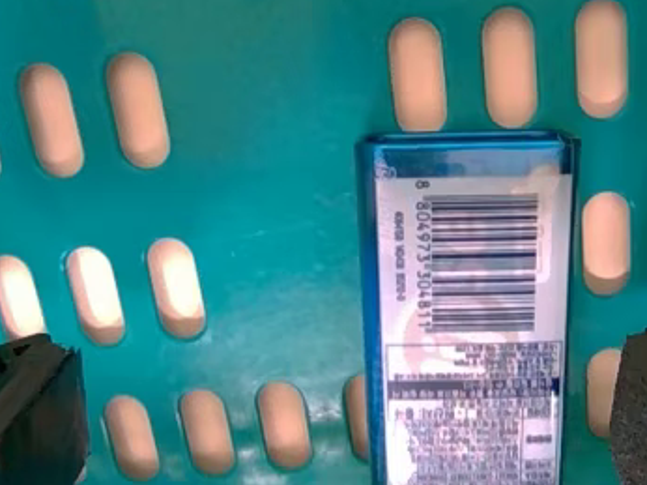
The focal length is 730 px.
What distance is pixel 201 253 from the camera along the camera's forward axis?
159mm

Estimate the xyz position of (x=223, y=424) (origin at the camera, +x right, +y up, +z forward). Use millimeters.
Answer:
(-23, -42, 170)

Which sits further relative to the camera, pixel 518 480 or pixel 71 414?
pixel 518 480

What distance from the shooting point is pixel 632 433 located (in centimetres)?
10.4

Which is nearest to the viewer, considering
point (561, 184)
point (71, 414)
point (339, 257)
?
point (71, 414)

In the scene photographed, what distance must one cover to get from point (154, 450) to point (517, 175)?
0.105m

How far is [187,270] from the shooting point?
16.0cm

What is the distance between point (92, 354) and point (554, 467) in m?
0.105

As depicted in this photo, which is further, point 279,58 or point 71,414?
point 279,58

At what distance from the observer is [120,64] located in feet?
0.491

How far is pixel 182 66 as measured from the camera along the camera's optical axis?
14.8cm

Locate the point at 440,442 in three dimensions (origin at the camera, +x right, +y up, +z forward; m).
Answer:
(0.025, -0.042, 0.151)

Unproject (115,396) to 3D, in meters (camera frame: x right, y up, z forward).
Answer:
(-0.047, -0.035, 0.171)

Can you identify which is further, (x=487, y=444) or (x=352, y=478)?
(x=352, y=478)

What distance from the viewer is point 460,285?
5.56 inches

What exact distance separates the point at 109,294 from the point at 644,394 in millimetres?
113

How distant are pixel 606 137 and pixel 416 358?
59 mm

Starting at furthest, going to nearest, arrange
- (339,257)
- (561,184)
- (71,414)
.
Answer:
(339,257), (561,184), (71,414)

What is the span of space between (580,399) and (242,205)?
8.7 centimetres

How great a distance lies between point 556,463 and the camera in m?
0.150

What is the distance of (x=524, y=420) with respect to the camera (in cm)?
14.8

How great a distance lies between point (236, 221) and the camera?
0.156 metres
